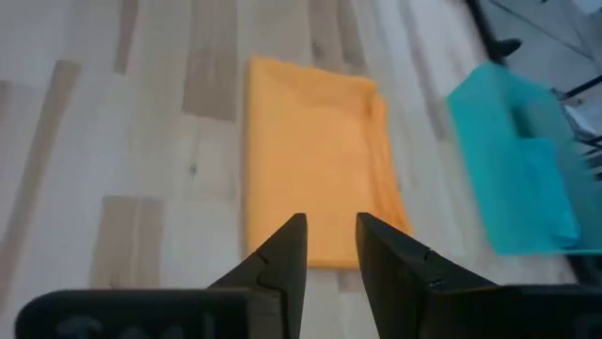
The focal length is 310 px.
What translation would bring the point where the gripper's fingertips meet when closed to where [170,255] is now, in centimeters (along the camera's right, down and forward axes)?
(-9.8, 3.8, 9.6)

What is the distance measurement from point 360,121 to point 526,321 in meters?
0.316

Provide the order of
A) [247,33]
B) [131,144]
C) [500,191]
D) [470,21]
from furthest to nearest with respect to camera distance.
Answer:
[470,21], [500,191], [247,33], [131,144]

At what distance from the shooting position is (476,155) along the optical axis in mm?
395

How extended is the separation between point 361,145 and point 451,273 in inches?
10.68

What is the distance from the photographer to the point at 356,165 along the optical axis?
31.3 centimetres

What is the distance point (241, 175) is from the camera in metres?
0.252

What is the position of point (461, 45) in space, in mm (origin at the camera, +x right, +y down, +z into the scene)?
(289, -226, 547)

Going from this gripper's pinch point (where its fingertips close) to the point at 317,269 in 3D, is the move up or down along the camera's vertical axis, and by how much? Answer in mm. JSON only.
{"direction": "down", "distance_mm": 63}

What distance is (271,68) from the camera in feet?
1.020

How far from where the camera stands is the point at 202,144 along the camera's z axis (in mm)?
246

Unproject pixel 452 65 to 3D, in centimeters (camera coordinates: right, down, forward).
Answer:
(25.1, -17.4, 50.1)

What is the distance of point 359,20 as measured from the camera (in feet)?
1.391

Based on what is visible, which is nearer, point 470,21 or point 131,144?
point 131,144

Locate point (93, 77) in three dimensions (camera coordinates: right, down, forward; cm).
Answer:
(-15.5, -7.0, 22.6)

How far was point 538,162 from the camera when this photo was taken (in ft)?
1.438

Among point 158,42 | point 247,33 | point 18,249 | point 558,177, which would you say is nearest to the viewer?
point 18,249

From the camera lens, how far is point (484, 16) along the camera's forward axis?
604mm

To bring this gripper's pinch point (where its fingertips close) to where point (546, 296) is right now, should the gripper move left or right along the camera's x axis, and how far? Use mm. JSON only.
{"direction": "right", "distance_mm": 18}

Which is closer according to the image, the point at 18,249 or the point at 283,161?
the point at 18,249

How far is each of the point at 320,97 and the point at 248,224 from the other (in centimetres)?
16.3

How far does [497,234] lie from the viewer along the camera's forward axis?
14.27 inches

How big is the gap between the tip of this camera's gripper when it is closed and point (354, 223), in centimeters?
17.6

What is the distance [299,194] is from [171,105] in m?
0.128

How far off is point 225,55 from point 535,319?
0.303 m

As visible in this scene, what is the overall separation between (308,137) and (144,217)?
160mm

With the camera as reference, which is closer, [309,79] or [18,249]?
[18,249]
